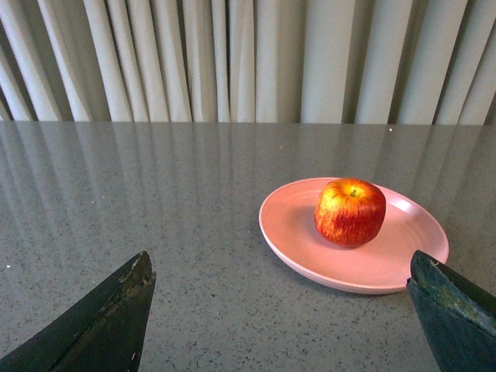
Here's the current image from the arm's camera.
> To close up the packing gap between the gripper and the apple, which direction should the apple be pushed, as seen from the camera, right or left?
Left
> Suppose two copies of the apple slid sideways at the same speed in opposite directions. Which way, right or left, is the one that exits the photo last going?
Left
